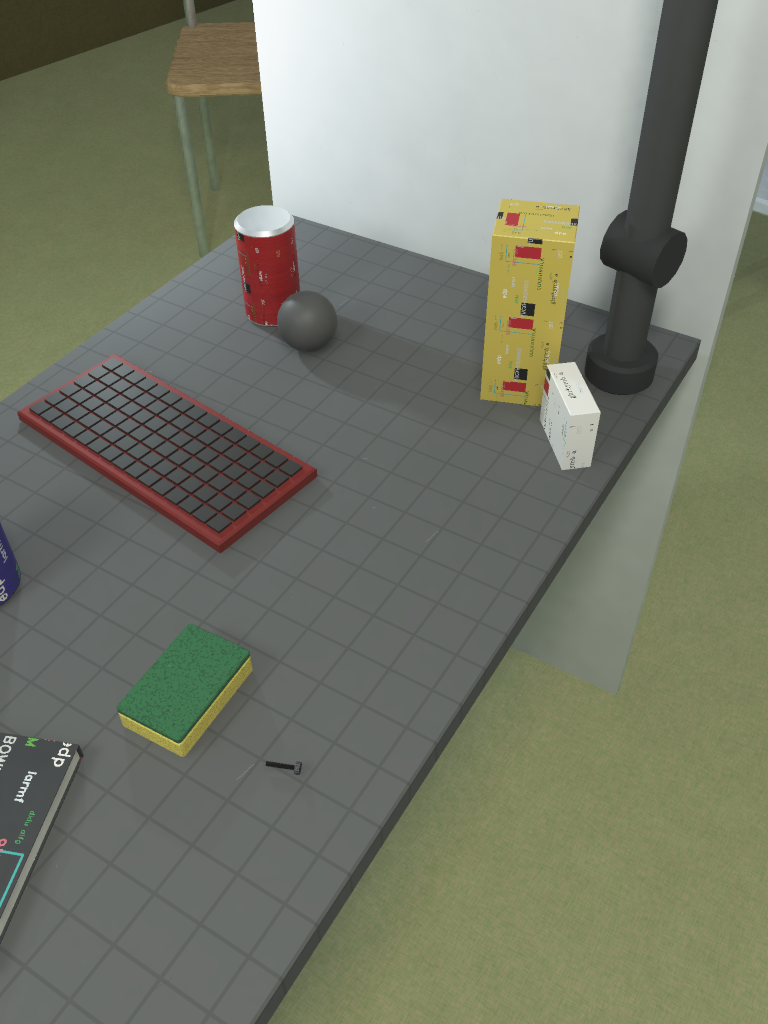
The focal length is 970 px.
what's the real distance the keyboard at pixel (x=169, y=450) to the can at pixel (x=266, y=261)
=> 25.4 centimeters.
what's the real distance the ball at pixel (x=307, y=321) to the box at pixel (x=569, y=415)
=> 31.3 centimeters.
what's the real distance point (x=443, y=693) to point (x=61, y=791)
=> 29.5 centimeters.
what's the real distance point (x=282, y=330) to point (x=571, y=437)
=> 34.6 centimeters.
